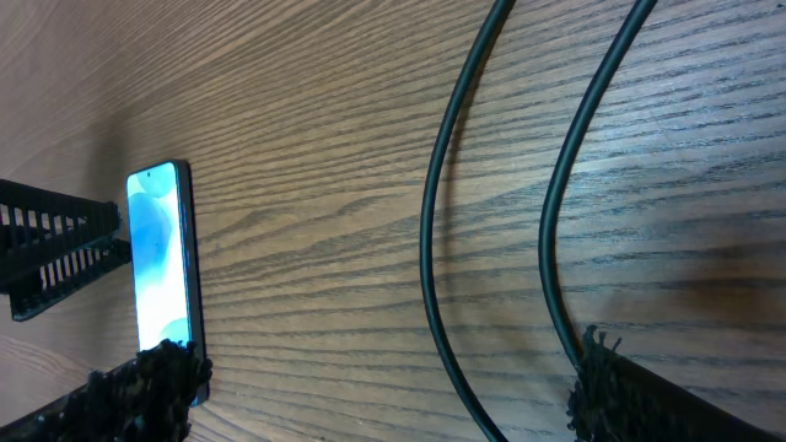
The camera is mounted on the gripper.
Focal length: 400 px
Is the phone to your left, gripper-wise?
yes
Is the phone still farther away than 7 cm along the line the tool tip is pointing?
yes
